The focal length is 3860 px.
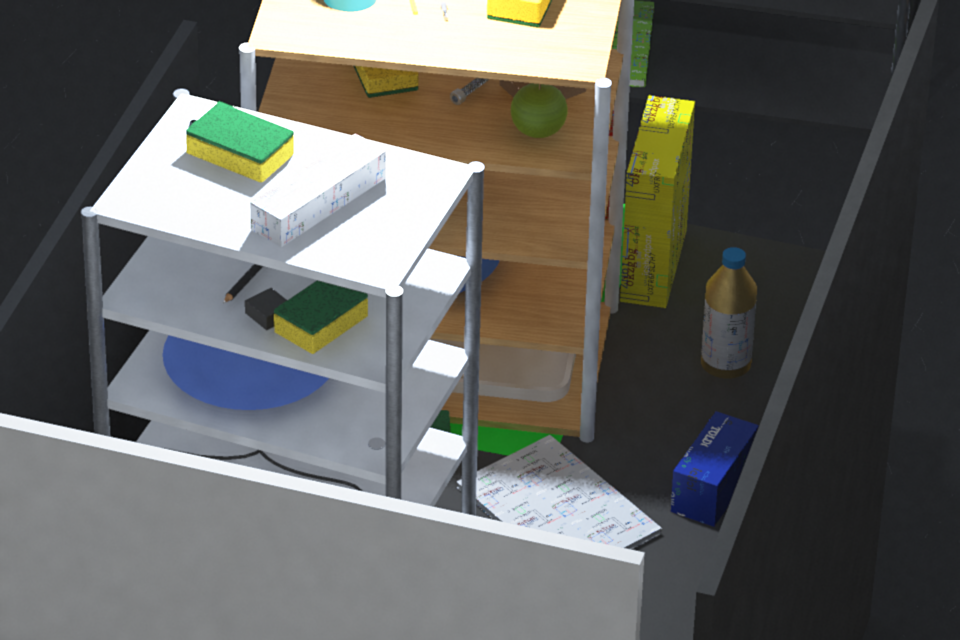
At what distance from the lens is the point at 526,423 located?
5036mm

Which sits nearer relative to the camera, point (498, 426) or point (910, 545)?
point (498, 426)

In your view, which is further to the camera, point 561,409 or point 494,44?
point 561,409

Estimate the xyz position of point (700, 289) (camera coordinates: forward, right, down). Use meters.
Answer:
(5.278, 0.301, -0.042)

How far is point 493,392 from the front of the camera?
507.2cm

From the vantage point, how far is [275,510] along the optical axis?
4268 mm

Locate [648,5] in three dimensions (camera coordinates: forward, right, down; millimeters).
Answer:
(6950, 303, -566)

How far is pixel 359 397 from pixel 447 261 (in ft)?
0.64

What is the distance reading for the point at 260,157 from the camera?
447.7 cm

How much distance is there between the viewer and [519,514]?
489.8cm

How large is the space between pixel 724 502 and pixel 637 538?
0.13 meters

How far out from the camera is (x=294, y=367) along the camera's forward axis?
14.679 feet

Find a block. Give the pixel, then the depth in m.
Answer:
(264,307), 4.507 m

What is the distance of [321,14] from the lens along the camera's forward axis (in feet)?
15.67

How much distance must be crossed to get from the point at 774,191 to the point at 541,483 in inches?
68.16

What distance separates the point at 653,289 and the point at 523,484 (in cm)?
42.1

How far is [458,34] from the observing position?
4.75m

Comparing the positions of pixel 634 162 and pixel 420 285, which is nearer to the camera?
pixel 420 285

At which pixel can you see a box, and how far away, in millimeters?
(657, 201), 5134 millimeters
